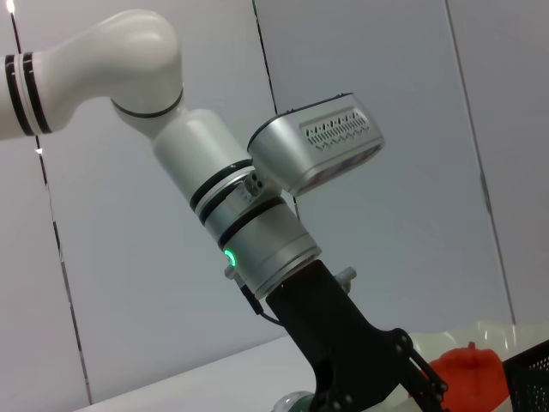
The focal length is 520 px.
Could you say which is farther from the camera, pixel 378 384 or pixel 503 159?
pixel 503 159

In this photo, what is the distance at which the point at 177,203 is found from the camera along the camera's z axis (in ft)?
2.800

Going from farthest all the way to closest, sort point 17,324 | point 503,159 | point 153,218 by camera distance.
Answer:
point 153,218 → point 17,324 → point 503,159

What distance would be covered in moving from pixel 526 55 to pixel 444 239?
0.787ft

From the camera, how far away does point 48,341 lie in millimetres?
762

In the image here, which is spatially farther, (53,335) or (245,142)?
(245,142)

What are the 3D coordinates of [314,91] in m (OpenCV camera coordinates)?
(0.055, -0.187, 0.839)

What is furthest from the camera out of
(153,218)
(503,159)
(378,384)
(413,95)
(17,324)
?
(153,218)

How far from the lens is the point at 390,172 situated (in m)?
0.727

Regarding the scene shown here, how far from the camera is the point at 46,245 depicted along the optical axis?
77.0cm

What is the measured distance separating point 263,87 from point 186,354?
47.7 cm

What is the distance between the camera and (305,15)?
82.4 centimetres

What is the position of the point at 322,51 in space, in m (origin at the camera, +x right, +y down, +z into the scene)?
(0.065, -0.241, 0.804)

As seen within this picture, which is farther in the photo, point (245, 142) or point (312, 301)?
point (245, 142)

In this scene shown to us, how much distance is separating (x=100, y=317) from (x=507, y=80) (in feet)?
2.101

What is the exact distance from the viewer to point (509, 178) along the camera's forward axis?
1.886 ft

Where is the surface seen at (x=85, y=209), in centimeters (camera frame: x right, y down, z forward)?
(-29.6, 0.4, 79.5)

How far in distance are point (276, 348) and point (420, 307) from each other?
252 millimetres

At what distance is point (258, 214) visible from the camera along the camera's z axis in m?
0.343

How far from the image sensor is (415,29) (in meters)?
0.648

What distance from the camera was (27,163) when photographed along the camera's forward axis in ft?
2.515

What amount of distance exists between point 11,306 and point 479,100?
2.225 feet

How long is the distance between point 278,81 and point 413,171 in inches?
13.36
